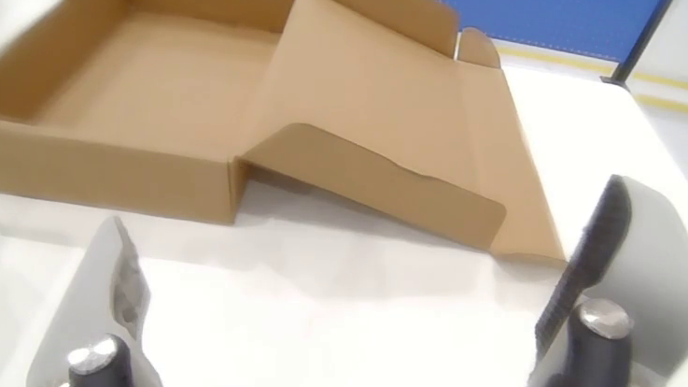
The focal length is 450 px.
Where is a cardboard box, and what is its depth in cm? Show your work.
Location: (161, 80)
Opposite edges: (1, 55), (516, 117)
Span in the image = sqrt((516 - 1)^2 + (117 - 55)^2) = 519 px
Real span: about 49.2 cm
Depth = focal length * real span / span in the image = 450 * 49.2 / 519 = 42.7 cm
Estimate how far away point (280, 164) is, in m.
0.303
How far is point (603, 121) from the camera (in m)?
0.530
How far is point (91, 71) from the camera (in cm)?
45.2
